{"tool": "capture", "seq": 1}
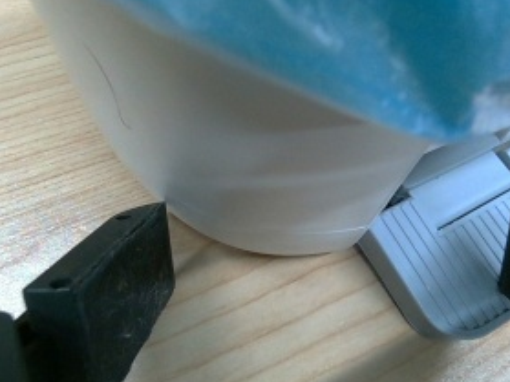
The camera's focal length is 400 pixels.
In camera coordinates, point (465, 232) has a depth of 10 centimetres.
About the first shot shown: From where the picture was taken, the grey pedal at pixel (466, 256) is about 10 centimetres away.
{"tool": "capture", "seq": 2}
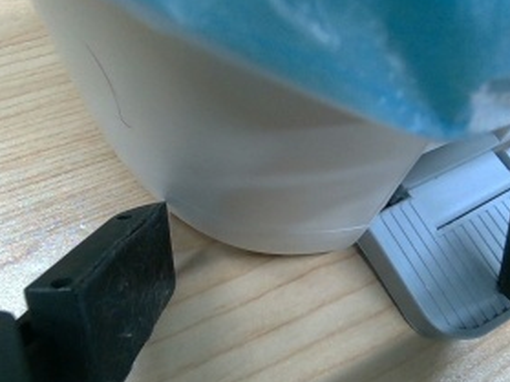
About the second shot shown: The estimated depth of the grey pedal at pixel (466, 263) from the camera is 10 centimetres.
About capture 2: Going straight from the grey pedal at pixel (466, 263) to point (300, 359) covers 5 centimetres.
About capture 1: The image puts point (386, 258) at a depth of 10 centimetres.
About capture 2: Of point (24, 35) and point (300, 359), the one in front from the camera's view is point (300, 359).
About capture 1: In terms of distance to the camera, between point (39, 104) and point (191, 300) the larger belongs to point (39, 104).
